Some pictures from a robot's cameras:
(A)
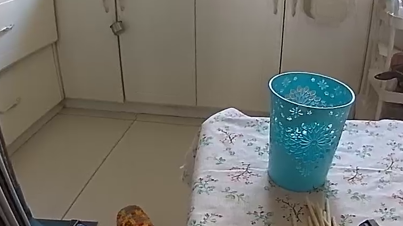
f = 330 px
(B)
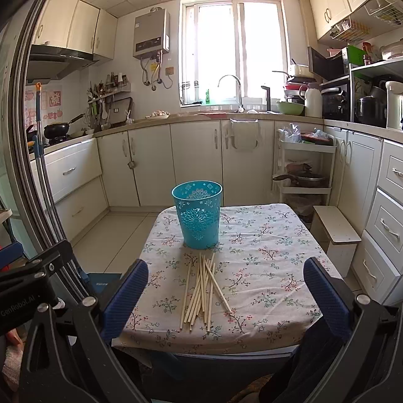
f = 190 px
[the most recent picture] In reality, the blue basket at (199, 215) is 10.8 cm wide.
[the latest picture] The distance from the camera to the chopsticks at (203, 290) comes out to 36.7 cm.
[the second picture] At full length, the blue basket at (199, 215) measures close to 19.4 cm.
